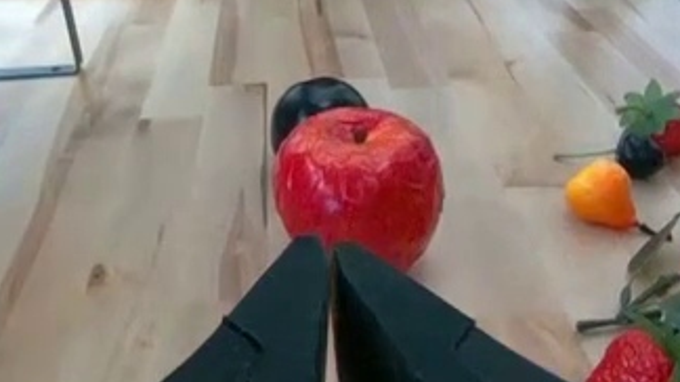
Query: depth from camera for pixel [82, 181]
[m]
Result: 0.421 m
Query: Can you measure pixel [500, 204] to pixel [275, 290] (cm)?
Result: 33.6 cm
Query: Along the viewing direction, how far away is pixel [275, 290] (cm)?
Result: 8.5 cm
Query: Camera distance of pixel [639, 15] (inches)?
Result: 23.7 in
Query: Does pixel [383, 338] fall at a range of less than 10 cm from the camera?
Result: yes
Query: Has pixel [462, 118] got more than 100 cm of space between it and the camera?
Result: no
